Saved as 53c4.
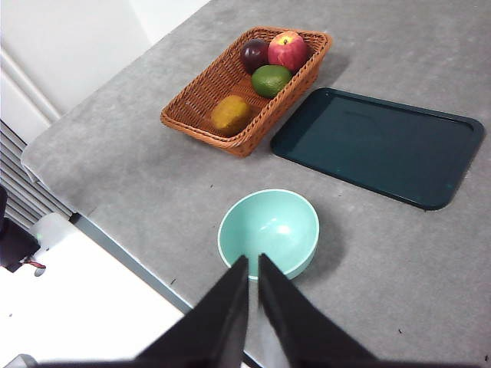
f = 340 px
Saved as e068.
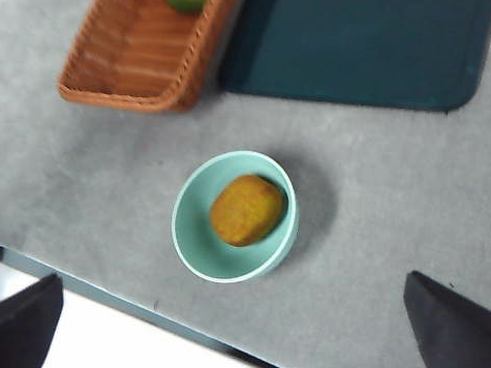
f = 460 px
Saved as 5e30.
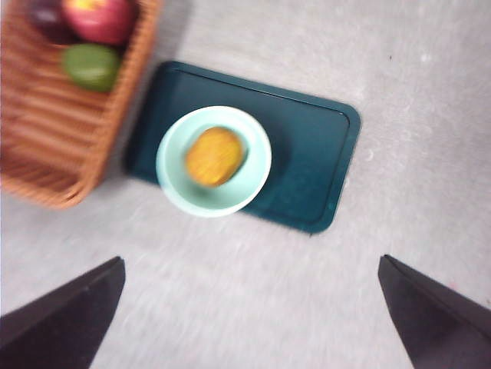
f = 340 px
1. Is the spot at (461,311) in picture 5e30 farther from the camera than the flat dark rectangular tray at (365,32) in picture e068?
Nope.
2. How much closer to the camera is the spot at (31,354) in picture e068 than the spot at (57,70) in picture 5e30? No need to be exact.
36 cm.
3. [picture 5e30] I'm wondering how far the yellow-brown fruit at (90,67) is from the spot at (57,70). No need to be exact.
10 cm.
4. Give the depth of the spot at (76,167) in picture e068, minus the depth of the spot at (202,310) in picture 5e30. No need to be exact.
19 cm.
